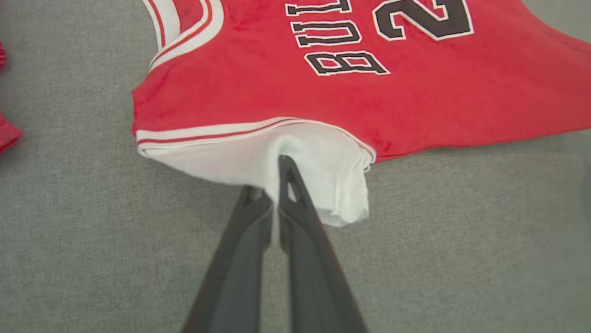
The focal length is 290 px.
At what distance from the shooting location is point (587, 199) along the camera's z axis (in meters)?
0.295

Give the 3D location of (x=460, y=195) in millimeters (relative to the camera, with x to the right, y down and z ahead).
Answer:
(137, 24, 257)

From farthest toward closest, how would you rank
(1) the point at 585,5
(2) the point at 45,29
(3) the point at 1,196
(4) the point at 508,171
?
(1) the point at 585,5 > (4) the point at 508,171 > (2) the point at 45,29 > (3) the point at 1,196

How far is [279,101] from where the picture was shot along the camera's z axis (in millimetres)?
223

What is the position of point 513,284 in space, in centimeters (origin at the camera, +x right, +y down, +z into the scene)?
(17.7, 9.6, 25.5)

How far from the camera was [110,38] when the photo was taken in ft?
0.729

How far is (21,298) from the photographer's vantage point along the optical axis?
166 mm

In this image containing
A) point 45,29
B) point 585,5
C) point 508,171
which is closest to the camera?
point 45,29

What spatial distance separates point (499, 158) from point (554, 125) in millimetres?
65

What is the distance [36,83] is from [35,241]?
0.392ft

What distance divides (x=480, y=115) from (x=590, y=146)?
0.472 feet

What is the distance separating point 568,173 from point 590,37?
21.8 cm

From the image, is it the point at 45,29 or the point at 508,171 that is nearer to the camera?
the point at 45,29

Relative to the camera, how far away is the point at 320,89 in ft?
0.804

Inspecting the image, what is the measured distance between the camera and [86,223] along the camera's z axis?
184mm

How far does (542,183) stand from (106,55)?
1.311 feet

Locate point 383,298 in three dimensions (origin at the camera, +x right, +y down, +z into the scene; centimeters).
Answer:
(6.3, 9.6, 22.3)

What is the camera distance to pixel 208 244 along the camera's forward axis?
20.0 centimetres

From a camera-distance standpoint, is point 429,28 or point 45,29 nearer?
point 45,29

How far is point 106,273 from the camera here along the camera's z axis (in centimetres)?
18.1

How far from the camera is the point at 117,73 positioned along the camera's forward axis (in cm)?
21.5

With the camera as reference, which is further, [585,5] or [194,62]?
[585,5]

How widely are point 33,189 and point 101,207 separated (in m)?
0.049
